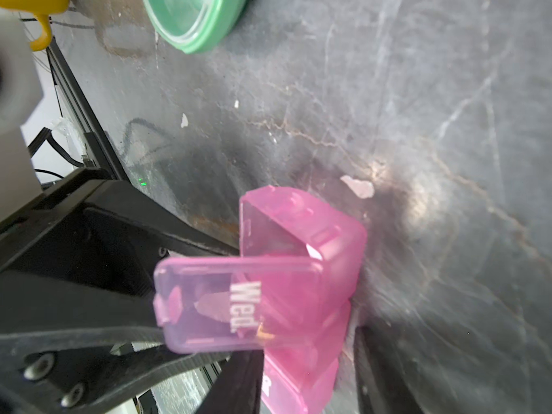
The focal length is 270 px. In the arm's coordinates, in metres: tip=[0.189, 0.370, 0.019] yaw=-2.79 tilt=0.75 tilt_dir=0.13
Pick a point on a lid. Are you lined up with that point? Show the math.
Lid: pixel (217, 305)
Going straight down, the gripper lands at: (310, 340)
Error right in the picture ≈ -0.011 m
Error up in the picture ≈ 0.025 m
Picture right, in the arm's axes = (cos(yaw), sin(yaw)) = (cos(-2.79), sin(-2.79)) = (-0.939, -0.344)
Picture up, in the arm's axes = (-sin(yaw), cos(yaw)) = (0.344, -0.939)
Move = error right × picture right + error up × picture up = -0.011 × (-0.939, -0.344) + 0.025 × (0.344, -0.939) = (0.019, -0.020) m
Target = tip + move = (0.189, 0.370) + (0.019, -0.020) = (0.208, 0.350) m
Length of the move = √(0.019² + (-0.020)²) = 0.028 m
Lined up (within 0.02 m)? 0.028 ≥ 0.02, so no
